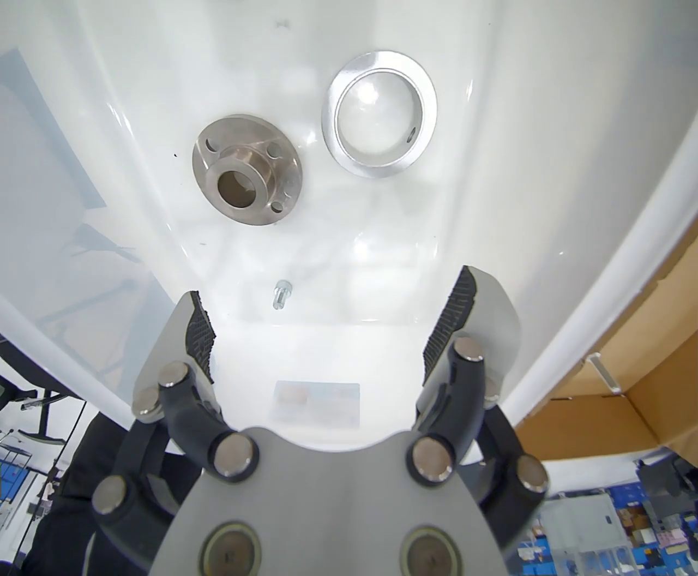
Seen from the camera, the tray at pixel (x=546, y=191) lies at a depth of 138 mm.
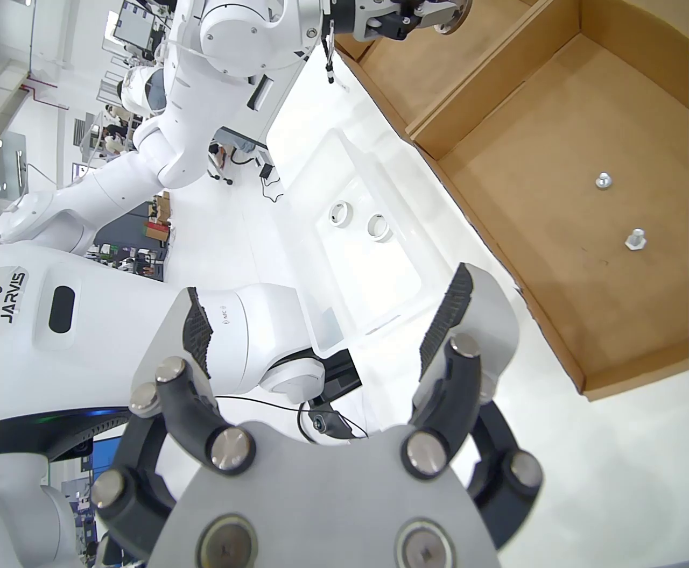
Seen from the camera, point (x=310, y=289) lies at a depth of 439 mm.
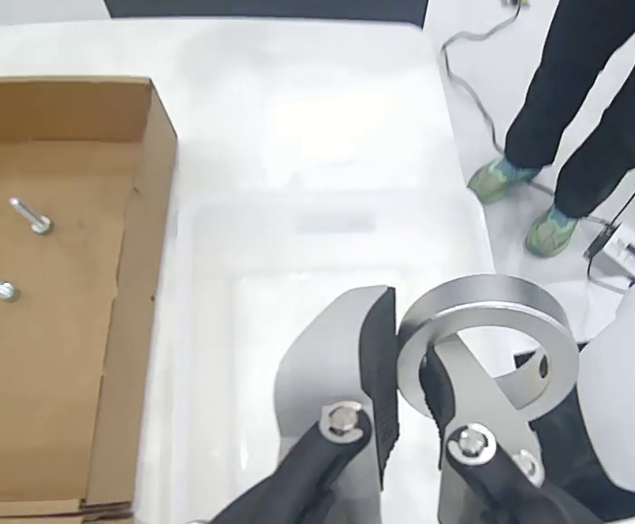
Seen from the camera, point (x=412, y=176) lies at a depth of 432 mm.
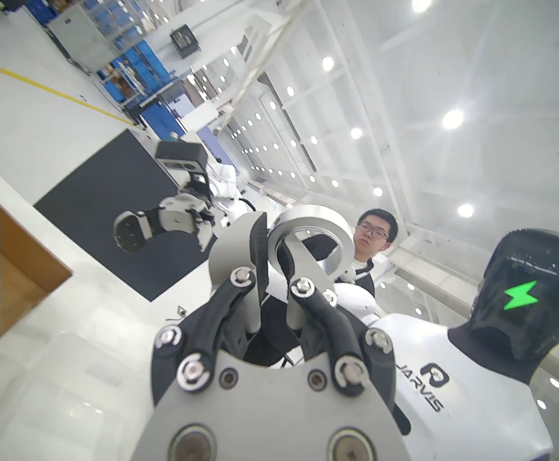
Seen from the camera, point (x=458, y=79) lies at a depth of 2968 mm.
